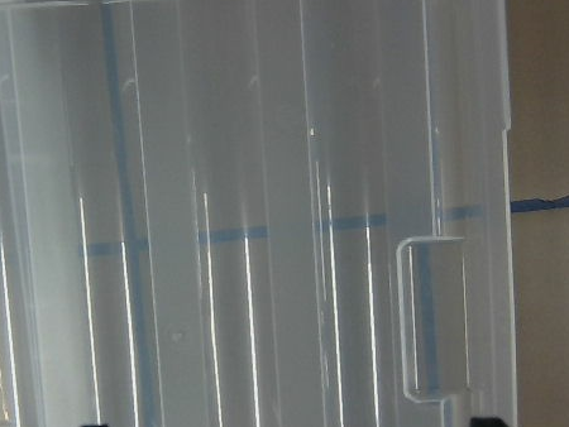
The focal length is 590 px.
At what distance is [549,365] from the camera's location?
519 mm

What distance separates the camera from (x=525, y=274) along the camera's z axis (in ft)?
1.683

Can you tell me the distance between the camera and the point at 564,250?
1.690ft

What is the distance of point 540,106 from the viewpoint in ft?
1.662

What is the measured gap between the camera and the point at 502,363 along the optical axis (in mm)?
307

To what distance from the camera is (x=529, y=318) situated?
0.515 metres

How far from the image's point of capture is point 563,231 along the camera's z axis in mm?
514

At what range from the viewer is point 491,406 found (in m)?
0.312

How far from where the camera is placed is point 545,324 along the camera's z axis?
20.35 inches
